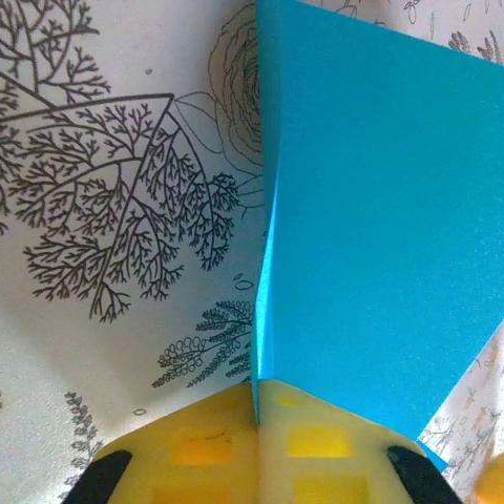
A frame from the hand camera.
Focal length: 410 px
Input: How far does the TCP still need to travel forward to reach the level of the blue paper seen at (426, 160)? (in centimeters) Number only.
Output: 3.6
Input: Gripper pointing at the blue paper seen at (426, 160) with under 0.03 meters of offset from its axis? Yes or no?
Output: no
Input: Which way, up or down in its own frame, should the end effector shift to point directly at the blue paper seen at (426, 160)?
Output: up
